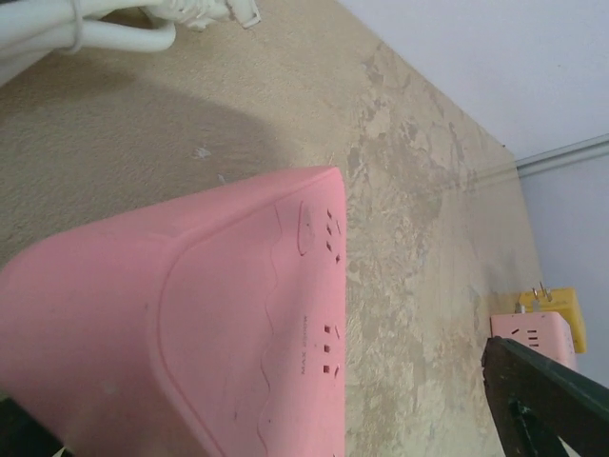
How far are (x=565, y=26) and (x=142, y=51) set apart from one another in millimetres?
376

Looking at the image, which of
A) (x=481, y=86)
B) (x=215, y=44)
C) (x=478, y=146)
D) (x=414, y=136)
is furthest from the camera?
(x=478, y=146)

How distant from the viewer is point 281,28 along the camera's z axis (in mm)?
209

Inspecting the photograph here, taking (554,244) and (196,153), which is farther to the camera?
(554,244)

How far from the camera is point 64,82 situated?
0.376 ft

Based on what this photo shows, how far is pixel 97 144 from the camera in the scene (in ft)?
0.39

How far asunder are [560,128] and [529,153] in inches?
4.46

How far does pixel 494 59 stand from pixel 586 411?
39.6 cm

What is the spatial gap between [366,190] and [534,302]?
34.1cm

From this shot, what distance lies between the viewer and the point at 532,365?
0.251 feet

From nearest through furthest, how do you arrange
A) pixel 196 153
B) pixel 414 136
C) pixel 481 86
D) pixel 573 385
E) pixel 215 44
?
pixel 573 385
pixel 196 153
pixel 215 44
pixel 414 136
pixel 481 86

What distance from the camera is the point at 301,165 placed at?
0.20m

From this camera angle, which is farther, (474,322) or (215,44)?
(474,322)

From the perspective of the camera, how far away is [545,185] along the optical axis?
0.70m

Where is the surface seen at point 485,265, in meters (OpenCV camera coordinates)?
(0.196, 0.038, 0.402)

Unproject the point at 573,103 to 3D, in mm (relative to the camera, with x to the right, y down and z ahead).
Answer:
(360, -170, 494)

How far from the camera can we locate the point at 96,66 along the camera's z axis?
0.12 m

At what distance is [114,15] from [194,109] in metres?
0.04

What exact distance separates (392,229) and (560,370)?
0.615ft

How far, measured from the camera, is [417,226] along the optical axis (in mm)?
291

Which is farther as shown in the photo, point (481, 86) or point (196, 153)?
point (481, 86)

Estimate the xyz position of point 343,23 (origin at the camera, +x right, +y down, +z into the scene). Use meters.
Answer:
(0.028, -0.151, 0.270)

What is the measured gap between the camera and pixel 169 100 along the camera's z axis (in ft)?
0.47
